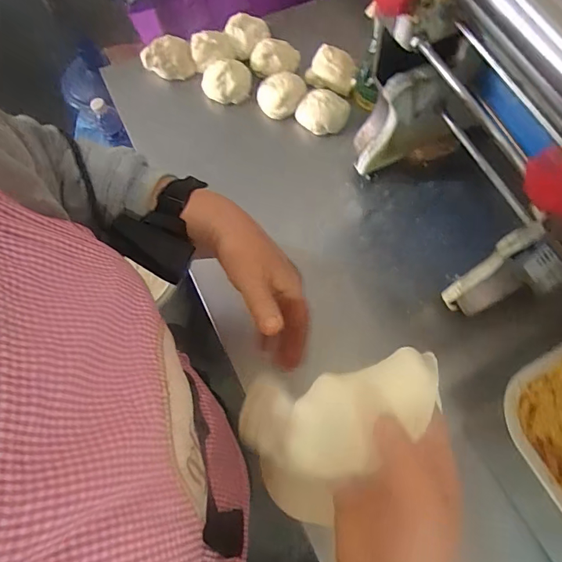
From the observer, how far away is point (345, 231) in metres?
0.652

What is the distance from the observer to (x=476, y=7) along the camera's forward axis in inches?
14.81

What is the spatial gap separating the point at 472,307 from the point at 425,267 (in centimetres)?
9.6

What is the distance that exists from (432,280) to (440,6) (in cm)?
32.4

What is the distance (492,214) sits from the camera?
2.052 feet

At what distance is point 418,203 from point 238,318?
30.5 centimetres

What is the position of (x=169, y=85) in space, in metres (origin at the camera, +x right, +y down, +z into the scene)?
(-0.177, -0.310, 0.721)

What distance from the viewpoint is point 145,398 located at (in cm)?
25.9

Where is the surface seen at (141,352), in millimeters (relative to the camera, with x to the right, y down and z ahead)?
(-86, 44, 279)

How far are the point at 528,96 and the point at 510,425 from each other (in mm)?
291

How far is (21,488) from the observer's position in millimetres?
179

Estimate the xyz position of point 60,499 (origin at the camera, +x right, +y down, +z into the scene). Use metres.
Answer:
(-0.091, 0.090, 0.188)

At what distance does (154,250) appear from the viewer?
1.243ft

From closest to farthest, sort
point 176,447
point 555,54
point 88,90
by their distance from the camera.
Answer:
point 176,447 → point 555,54 → point 88,90

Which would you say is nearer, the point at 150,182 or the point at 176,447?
the point at 176,447

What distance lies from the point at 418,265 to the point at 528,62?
0.297 m

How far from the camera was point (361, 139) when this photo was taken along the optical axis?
61.8 centimetres

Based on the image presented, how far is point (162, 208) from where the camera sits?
0.397 meters

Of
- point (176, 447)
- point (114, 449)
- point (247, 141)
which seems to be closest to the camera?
point (114, 449)

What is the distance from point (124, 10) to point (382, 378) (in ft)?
6.494

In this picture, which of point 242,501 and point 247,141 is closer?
point 242,501

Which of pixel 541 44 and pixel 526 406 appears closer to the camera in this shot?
pixel 541 44

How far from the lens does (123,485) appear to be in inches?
8.79
